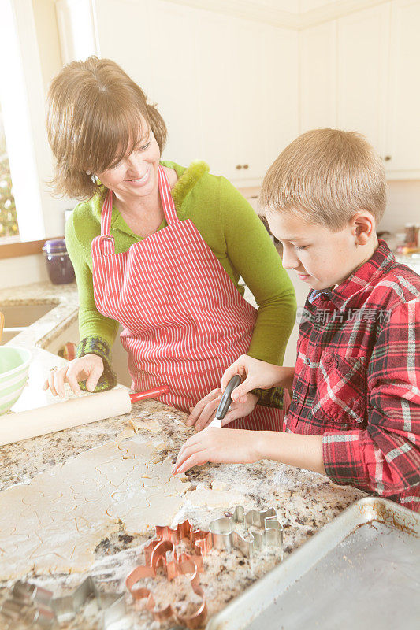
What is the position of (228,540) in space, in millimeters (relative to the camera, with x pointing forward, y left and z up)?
(559, -21, -257)

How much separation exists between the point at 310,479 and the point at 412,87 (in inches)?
101

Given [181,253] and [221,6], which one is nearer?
[181,253]

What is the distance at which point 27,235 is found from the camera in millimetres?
2420

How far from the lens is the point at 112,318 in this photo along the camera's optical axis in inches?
48.4

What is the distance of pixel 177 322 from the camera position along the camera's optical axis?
45.2 inches

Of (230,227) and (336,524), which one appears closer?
(336,524)

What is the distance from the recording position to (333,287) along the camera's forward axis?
0.83 m

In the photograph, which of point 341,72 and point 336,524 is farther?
point 341,72

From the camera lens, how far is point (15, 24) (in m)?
2.12

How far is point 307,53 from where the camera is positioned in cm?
293

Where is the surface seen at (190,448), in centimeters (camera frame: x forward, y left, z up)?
(69, 3, -19)

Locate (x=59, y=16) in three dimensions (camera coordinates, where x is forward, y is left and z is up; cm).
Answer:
(223, 68, 135)

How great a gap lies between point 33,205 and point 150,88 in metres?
0.78

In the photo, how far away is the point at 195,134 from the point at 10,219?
3.43 ft

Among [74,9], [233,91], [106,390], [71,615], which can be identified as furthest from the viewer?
[233,91]

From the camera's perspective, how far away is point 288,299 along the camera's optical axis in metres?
1.17

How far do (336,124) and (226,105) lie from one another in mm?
734

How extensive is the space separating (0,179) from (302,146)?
7.07 feet

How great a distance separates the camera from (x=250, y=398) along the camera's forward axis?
40.4 inches

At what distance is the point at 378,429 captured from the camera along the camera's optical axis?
637mm

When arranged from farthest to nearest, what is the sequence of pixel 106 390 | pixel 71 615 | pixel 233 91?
pixel 233 91 > pixel 106 390 > pixel 71 615

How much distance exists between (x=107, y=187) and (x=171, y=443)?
0.62 meters
